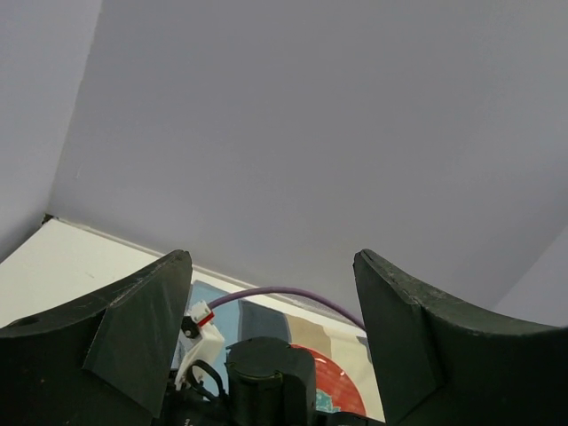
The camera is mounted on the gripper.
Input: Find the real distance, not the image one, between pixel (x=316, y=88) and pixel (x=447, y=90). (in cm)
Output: 28.3 cm.
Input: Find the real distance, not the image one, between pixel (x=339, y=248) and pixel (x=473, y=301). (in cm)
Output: 46.4 cm.
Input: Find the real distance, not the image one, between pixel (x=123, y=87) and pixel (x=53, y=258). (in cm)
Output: 34.5 cm.
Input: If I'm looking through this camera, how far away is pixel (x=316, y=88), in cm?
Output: 69.9 cm.
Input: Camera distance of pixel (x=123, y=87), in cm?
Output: 65.9 cm.
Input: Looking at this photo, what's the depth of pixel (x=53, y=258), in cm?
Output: 62.6 cm.
